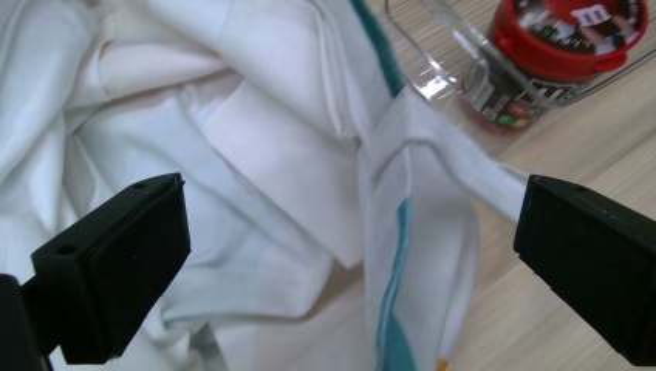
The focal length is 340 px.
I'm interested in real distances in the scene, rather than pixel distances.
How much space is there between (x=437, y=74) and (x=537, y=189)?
0.600ft

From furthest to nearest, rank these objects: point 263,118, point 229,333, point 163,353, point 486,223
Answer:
point 263,118 > point 486,223 > point 229,333 > point 163,353

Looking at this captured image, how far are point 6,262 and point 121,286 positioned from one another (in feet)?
0.510

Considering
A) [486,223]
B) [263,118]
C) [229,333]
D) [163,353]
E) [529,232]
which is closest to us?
[529,232]

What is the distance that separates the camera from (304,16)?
0.680 ft

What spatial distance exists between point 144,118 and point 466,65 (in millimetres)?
236

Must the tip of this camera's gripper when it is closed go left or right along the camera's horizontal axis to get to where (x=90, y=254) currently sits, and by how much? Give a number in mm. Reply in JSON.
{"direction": "left", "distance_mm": 52}

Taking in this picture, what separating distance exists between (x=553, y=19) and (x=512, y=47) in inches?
0.77

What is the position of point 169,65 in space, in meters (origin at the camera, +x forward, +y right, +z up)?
(0.231, -0.110, 0.083)

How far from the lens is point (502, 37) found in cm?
17.1

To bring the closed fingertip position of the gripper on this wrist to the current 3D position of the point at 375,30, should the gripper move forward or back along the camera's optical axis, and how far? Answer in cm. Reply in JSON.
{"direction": "forward", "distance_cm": 3.2}

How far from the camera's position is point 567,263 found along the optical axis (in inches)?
3.03

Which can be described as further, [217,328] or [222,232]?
[222,232]

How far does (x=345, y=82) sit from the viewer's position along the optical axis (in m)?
0.163

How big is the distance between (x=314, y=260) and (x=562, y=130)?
0.186 meters

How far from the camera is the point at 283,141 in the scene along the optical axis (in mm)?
223

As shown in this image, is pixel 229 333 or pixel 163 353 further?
pixel 229 333

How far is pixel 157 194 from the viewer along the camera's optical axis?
8.0cm

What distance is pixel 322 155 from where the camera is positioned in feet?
0.710

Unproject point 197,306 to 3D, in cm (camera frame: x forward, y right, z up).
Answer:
(16.4, -6.4, -5.9)

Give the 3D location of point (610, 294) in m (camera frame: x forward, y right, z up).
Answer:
(0.068, 0.058, -0.022)

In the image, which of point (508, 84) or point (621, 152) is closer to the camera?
point (508, 84)

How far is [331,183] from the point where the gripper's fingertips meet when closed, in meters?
0.094

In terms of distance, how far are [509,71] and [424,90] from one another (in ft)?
0.228

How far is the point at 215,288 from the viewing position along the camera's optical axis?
172 millimetres

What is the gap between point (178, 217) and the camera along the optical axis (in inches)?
3.42

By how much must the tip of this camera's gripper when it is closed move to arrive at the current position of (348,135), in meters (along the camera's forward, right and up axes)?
(0.045, 0.000, 0.025)
